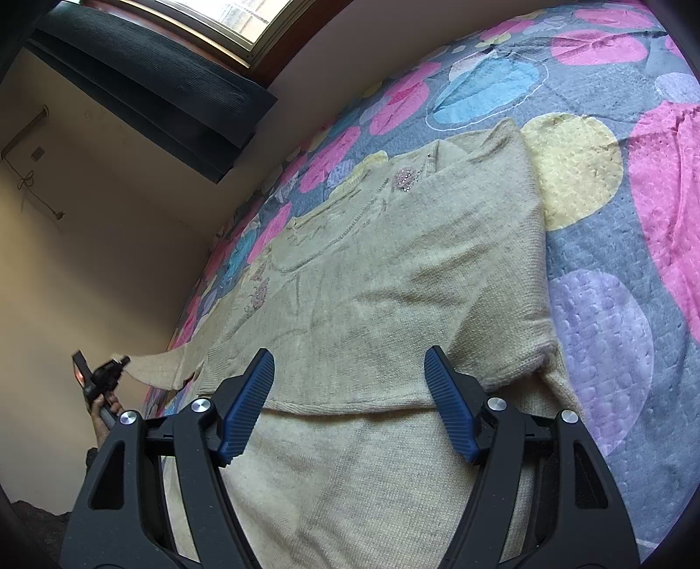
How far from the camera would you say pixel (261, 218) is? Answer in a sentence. The depth is 0.601 m.
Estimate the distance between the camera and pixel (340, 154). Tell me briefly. Roughly 0.407 m.
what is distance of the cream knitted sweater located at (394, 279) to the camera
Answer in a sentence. The camera is 0.158 m from the cream knitted sweater located at (394, 279).
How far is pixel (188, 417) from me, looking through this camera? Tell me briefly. About 0.064 m from the camera.
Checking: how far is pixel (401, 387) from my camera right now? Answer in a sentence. It's about 0.119 m away.
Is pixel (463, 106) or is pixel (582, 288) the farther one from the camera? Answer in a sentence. I think pixel (463, 106).
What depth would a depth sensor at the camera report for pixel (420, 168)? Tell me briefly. About 0.207 m from the camera.
